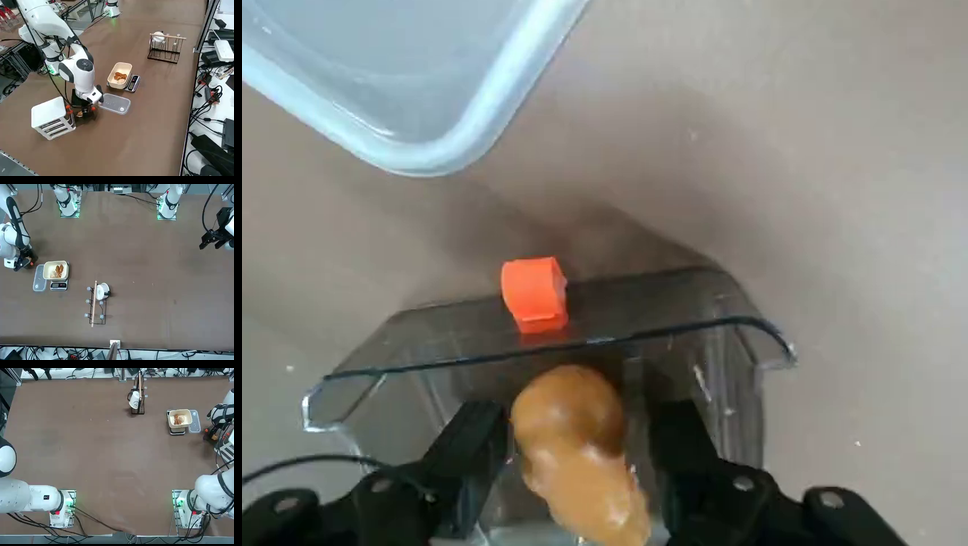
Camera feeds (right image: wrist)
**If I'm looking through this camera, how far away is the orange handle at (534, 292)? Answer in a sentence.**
Its depth is about 12.0 centimeters.

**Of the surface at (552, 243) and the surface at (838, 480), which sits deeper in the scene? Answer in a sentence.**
The surface at (838, 480) is farther.

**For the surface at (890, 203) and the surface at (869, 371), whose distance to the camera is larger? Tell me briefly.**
the surface at (869, 371)

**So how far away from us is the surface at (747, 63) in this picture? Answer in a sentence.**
The surface at (747, 63) sits about 12.1 centimeters away.

